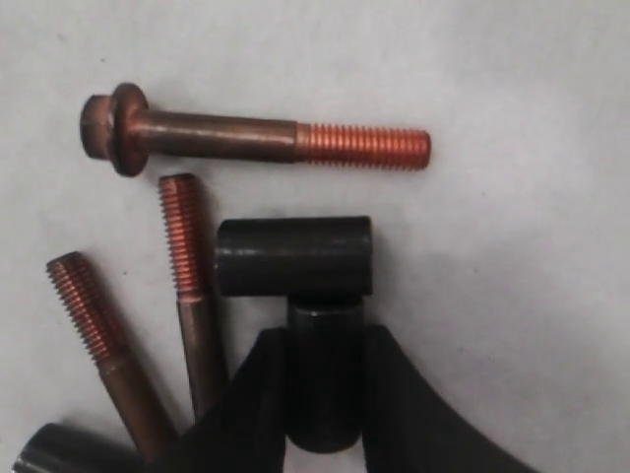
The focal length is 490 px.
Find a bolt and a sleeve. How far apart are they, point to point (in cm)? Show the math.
Bolt: at (257, 138), depth ≈ 10.5 cm
Sleeve: at (325, 378), depth ≈ 10.1 cm
Difference in the image plane ≈ 5.2 cm
Depth difference = 10.5 - 10.1 = 0.4 cm
Distance = √(difference in the image plane² + depth difference²) = √(5.2² + 0.4²) = 5.2 cm
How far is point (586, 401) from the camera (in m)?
0.121
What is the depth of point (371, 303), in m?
0.120
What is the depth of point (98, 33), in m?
0.111
